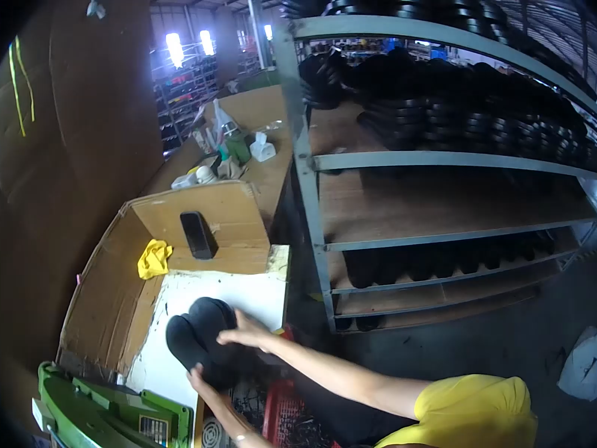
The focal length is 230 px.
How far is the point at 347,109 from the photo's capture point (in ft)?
1.956

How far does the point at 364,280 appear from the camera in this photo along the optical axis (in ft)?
2.341

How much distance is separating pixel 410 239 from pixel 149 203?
0.796 meters

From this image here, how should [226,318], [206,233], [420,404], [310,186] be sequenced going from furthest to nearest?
1. [206,233]
2. [226,318]
3. [310,186]
4. [420,404]

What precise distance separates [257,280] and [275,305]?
0.102 metres

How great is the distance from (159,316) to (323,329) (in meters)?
0.963

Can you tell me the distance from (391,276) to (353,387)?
17.39 inches

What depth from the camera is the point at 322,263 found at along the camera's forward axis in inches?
23.77

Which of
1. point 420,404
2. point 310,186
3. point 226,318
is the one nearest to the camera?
point 420,404

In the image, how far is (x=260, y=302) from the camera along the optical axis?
0.582m

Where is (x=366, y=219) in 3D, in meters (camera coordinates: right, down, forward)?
(0.187, -0.013, 0.617)

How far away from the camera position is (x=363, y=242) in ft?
1.762

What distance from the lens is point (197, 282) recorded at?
67.0 cm

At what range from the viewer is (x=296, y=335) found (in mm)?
1278

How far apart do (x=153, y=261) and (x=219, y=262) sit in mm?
275

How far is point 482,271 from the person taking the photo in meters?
0.662

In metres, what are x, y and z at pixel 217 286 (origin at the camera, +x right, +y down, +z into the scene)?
(-0.246, 0.188, 0.648)

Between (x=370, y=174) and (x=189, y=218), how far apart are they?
60.8cm

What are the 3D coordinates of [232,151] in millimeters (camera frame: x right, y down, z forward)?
(-352, -384, 1145)

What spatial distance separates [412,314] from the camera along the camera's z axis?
977 mm

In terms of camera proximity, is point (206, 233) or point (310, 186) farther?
point (206, 233)
